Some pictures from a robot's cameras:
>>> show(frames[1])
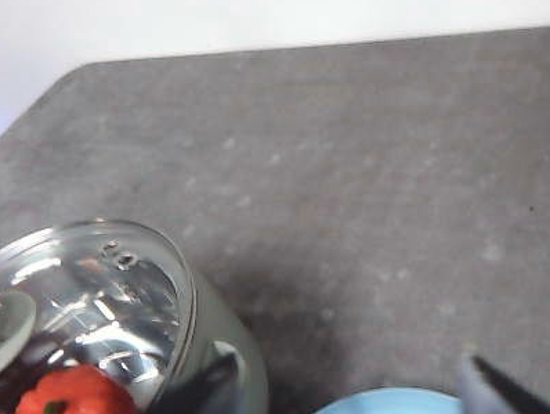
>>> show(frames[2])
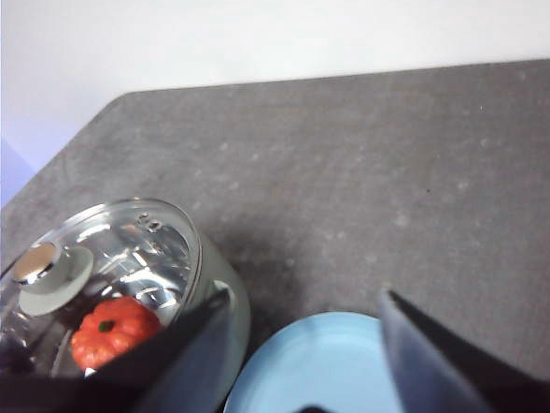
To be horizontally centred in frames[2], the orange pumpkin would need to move right.
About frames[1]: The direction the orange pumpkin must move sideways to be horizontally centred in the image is right.
